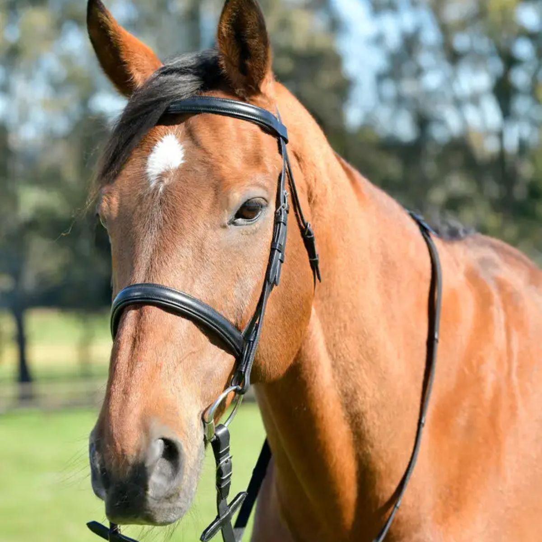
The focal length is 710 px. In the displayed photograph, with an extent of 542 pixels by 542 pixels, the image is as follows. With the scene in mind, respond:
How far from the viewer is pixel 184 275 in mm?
2107

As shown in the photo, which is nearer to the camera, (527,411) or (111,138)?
(111,138)

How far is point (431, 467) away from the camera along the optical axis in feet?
8.90

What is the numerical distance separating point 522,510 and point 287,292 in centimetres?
126

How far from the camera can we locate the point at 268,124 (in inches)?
95.7

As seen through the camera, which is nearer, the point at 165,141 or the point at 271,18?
the point at 165,141

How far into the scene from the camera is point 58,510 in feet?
30.3

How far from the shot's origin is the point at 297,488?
277cm

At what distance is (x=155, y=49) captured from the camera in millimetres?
22688

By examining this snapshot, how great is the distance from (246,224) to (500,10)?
25393 mm

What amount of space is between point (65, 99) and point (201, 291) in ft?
84.7

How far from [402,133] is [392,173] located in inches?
73.1

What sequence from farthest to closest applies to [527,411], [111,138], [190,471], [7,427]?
[7,427] > [527,411] > [111,138] > [190,471]

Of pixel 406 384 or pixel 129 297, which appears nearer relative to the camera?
pixel 129 297

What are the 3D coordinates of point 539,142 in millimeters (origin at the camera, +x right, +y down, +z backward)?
(9378, -4465, -24812)

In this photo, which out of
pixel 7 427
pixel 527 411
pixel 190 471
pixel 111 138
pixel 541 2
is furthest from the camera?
pixel 541 2

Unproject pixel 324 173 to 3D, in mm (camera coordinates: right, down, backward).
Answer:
(199, -365, -2666)

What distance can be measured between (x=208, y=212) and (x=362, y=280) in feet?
2.64

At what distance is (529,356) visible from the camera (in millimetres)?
2973

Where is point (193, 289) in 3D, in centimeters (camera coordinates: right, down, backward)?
(-23, 6, -212)

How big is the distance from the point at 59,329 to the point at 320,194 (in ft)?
166

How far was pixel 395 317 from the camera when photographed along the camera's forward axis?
2.81 meters

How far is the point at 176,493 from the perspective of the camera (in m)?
1.98
